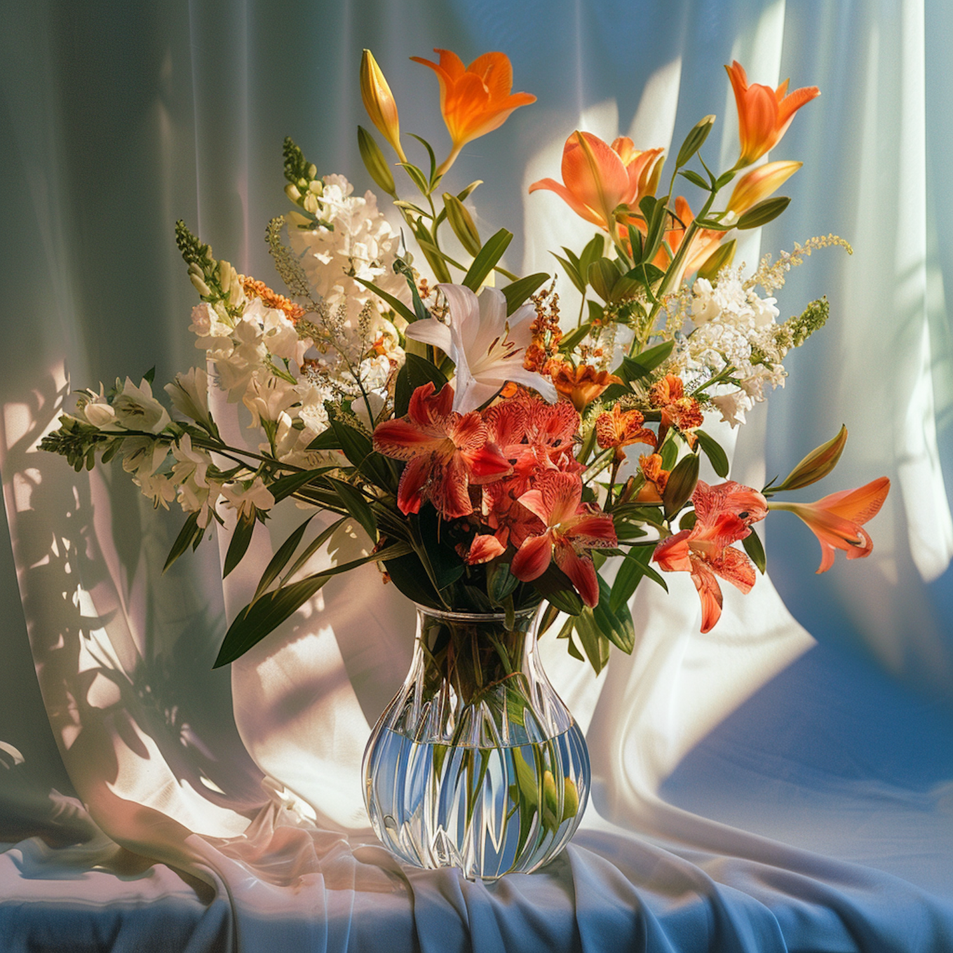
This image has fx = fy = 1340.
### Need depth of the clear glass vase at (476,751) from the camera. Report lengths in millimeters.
1267 mm.

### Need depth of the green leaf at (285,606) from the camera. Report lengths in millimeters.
1275 mm.

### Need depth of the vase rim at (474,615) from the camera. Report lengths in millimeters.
1244 mm.

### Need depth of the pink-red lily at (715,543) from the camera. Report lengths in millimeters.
1106 mm.

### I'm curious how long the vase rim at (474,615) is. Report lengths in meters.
0.112 m.

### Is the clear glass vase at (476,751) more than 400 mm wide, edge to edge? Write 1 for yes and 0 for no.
0

